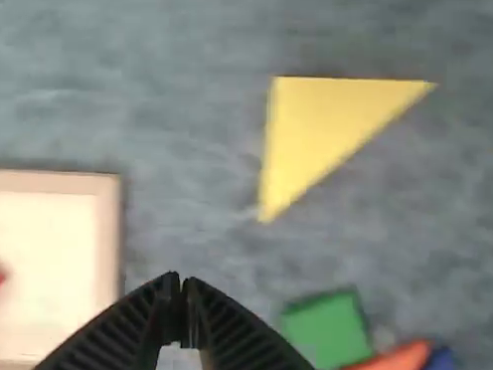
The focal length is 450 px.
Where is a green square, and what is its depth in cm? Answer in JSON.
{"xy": [325, 326], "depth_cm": 23.4}
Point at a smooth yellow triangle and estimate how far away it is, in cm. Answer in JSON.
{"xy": [320, 117], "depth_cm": 20.2}
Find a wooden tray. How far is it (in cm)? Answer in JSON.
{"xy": [47, 226], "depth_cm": 24.4}
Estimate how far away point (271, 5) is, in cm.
20.8
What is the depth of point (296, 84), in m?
0.201
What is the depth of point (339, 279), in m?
0.233
